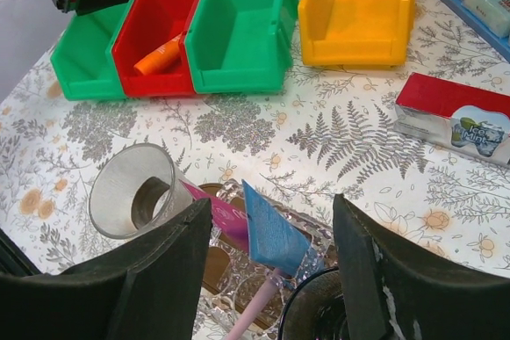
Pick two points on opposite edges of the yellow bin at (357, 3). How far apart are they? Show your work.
True size ≈ 12.3 cm
Edges: (299, 5), (413, 6)
Apparent size = √((413 - 299)² + (6 - 5)²) = 114 px
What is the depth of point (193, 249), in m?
0.115
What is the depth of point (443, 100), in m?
0.323
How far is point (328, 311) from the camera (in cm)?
23.2
